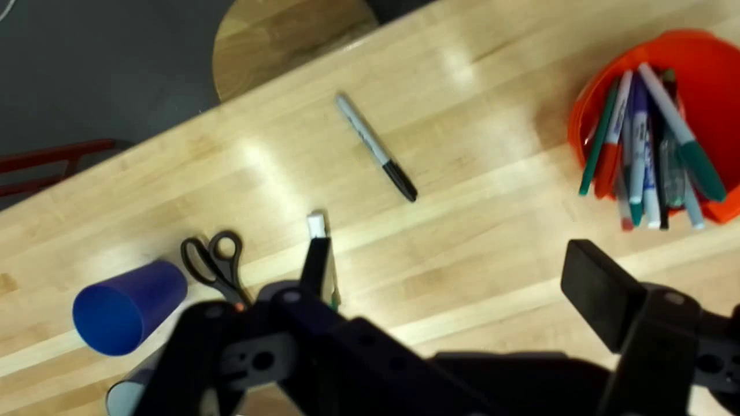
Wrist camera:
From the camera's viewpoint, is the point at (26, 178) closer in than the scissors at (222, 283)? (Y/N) N.
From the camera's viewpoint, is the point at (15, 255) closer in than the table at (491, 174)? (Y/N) N.
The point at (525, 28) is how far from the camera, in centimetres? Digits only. 40.2
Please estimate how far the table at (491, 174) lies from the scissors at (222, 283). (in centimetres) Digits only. 32.6
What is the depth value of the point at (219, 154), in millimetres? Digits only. 477
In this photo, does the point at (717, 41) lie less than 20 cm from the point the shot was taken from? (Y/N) N.
